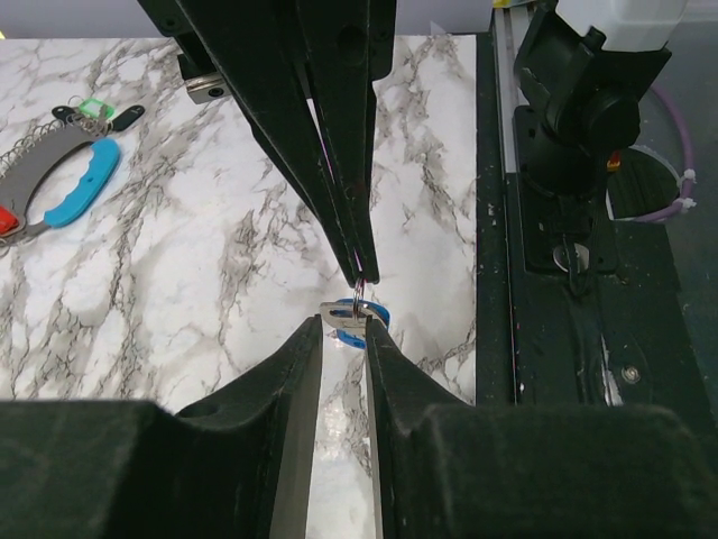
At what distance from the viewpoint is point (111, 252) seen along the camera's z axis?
40.2cm

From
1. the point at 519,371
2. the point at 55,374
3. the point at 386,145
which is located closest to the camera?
the point at 519,371

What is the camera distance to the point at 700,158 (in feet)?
1.315

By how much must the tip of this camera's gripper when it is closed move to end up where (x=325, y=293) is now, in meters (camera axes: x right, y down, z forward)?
(-0.023, -0.003, 0.211)

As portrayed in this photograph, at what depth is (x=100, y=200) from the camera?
0.439 meters

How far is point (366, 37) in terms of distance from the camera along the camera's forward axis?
11.3 cm

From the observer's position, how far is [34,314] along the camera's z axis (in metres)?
0.372

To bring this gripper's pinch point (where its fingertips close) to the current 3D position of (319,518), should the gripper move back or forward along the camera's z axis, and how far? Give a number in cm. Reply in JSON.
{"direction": "forward", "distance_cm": 12.5}

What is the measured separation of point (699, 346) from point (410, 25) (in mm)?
513

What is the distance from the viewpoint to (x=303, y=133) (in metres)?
0.125

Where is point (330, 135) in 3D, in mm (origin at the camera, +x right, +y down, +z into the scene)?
(-9, -40, 126)

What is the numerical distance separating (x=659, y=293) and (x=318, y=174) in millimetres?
317

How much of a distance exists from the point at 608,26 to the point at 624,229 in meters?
0.176

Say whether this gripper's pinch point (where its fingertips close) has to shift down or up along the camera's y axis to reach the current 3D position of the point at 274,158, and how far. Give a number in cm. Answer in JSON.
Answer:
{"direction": "up", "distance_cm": 6.3}

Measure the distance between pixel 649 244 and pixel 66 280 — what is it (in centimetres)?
50.2

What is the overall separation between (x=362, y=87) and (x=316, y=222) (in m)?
0.284

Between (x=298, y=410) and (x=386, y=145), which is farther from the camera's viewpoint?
(x=386, y=145)

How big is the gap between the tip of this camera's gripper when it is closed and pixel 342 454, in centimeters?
17.6

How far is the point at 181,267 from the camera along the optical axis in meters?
0.386

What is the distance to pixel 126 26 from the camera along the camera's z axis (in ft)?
2.061

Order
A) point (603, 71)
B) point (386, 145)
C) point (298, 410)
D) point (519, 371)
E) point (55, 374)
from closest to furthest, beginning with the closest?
point (298, 410) → point (603, 71) → point (519, 371) → point (55, 374) → point (386, 145)

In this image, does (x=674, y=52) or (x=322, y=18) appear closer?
(x=322, y=18)

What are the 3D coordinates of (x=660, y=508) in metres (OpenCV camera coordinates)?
(0.020, 0.016, 0.029)

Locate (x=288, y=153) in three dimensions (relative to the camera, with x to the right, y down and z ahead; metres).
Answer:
(-0.021, -0.035, 0.127)

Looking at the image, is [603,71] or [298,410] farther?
[603,71]

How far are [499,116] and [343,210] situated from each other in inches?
14.98

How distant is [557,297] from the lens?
0.341 meters
